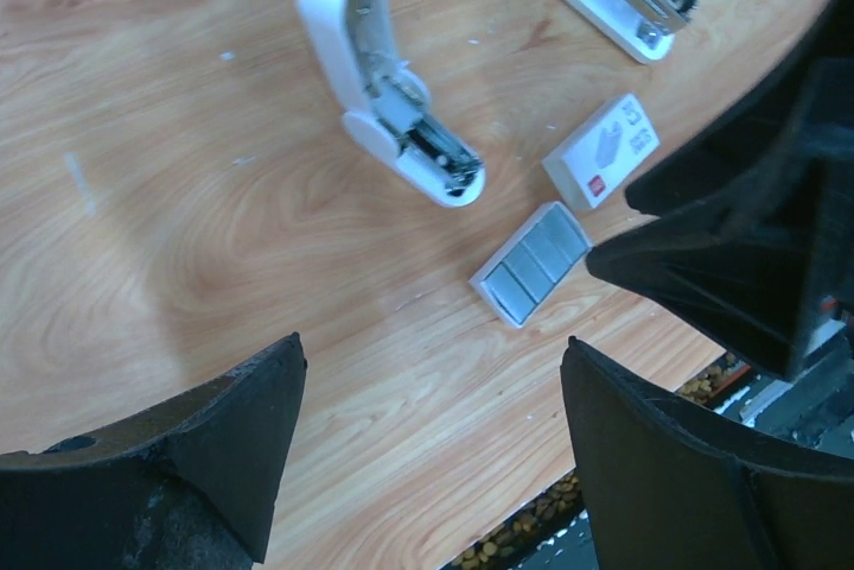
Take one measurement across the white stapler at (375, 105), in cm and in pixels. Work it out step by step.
Real span ≈ 3.5 cm
Endpoints: (343, 125), (420, 79)
Span in the image = sqrt((420 - 343)^2 + (125 - 79)^2) = 90 px
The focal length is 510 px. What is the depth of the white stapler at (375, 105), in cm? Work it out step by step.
Distance from the camera = focal length * real span / span in the image = 510 * 3.5 / 90 = 19.8 cm
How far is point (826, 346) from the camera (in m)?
0.335
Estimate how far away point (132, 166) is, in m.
0.184
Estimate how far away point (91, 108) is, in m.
0.179
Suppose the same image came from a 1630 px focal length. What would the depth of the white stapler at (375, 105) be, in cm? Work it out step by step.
Distance from the camera = focal length * real span / span in the image = 1630 * 3.5 / 90 = 63.4 cm
